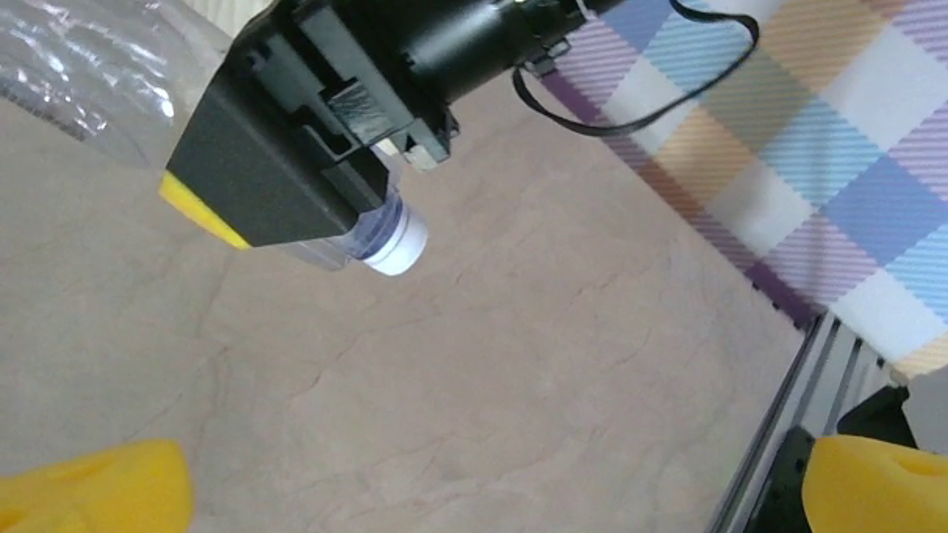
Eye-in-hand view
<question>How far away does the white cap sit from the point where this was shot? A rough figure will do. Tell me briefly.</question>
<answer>The white cap sits about 257 millimetres away.</answer>
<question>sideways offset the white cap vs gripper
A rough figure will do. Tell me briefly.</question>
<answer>My estimate is 38 millimetres left.</answer>
